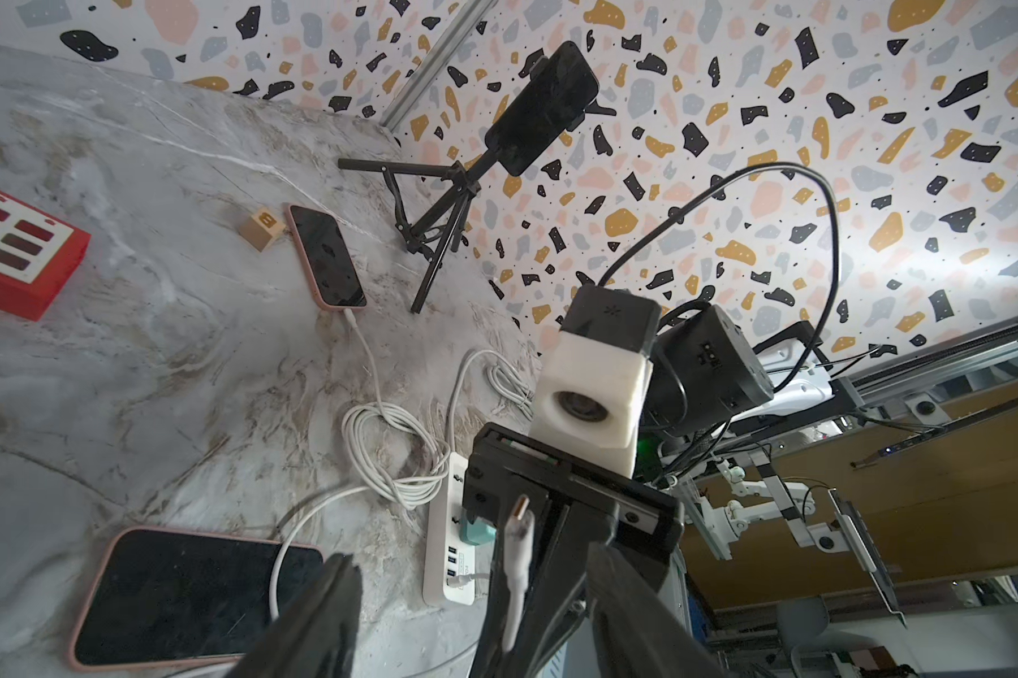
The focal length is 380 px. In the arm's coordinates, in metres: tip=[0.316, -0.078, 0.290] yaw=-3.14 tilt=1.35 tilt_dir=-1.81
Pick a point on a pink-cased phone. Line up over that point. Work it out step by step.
Pink-cased phone: at (219, 657)
Going straight down, the gripper lands at: (146, 676)
Gap right in the image ≈ 0.035 m
Gap up in the image ≈ 0.012 m
Image right, in the arm's axes = (cos(yaw), sin(yaw)) = (cos(-3.14), sin(-3.14)) = (-1.000, -0.002)
Image up, in the arm's axes = (-sin(yaw), cos(yaw)) = (0.002, -1.000)
Move = gap right * image right + gap up * image up = 0.035 * (-1.000, -0.002) + 0.012 * (0.002, -1.000) = (-0.035, -0.012) m
New position = tip + move = (0.316, -0.078) + (-0.035, -0.012) = (0.281, -0.090) m
Length of the move = sqrt((-0.035)^2 + (-0.012)^2) = 0.037 m
Lined up before the move (within 0.02 m)? 0.037 >= 0.02, so no
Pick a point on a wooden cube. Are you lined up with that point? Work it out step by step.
Wooden cube: at (264, 227)
Going straight down, the gripper lands at: (146, 676)
Gap right in the image ≈ -0.083 m, ignoring height (the point only appears right of the landing spot because of the viewpoint)
Gap up in the image ≈ 0.359 m
Image right, in the arm's axes = (cos(yaw), sin(yaw)) = (cos(-3.14), sin(-3.14)) = (-1.000, -0.002)
Image up, in the arm's axes = (-sin(yaw), cos(yaw)) = (0.002, -1.000)
Move = gap right * image right + gap up * image up = -0.083 * (-1.000, -0.002) + 0.359 * (0.002, -1.000) = (0.084, -0.359) m
New position = tip + move = (0.316, -0.078) + (0.084, -0.359) = (0.400, -0.437) m
Length of the move = sqrt(0.084^2 + (-0.359)^2) = 0.369 m
Lined up (within 0.02 m)? 0.369 >= 0.02, so no
